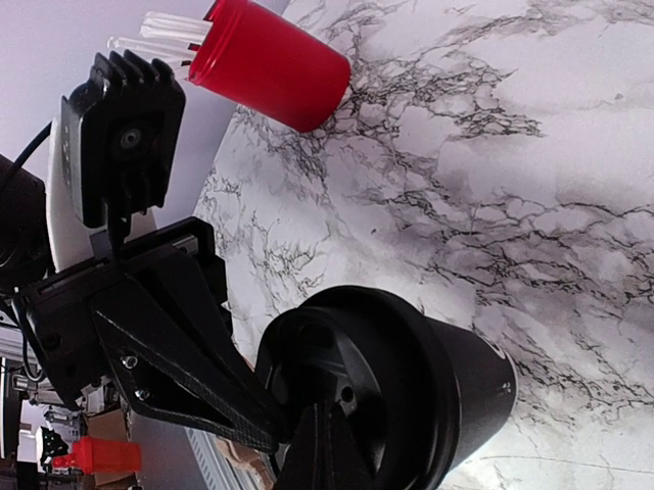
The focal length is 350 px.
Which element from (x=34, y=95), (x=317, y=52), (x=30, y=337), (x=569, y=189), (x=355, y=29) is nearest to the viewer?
(x=30, y=337)

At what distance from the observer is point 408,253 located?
0.241 m

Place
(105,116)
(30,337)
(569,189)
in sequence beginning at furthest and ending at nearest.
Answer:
(569,189), (30,337), (105,116)

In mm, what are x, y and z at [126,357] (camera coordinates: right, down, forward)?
(-75, 45, 118)

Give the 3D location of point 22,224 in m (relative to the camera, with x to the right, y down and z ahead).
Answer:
(-0.148, -0.009, 0.134)

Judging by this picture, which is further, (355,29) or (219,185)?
(219,185)

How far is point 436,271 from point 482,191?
0.194ft

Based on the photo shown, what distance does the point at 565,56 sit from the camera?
168 millimetres

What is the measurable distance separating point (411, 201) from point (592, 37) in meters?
0.178

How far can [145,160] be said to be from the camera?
101mm

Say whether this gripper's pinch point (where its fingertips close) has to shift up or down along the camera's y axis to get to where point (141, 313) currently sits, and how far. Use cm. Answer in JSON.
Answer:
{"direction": "up", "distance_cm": 2.7}

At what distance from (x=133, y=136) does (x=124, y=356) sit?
82 millimetres

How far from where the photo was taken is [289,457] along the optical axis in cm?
6.7

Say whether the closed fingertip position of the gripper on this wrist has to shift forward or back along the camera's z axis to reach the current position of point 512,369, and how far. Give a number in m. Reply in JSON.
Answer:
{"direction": "forward", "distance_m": 0.067}

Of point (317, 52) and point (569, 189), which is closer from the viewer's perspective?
point (569, 189)

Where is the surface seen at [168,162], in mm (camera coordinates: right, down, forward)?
(-50, -26, 108)

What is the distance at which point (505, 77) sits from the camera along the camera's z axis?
0.204 metres

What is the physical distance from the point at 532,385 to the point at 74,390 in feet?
0.727

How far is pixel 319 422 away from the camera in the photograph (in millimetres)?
81

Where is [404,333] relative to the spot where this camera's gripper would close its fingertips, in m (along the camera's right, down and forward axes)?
(0.024, -0.025, 0.006)

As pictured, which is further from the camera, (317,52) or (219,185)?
(219,185)

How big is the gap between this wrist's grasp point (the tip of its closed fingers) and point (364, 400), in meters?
0.014

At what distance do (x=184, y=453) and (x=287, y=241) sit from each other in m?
0.389

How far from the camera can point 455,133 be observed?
0.755 feet

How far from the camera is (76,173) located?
0.086 metres

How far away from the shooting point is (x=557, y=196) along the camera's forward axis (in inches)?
6.51

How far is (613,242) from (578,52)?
126 millimetres
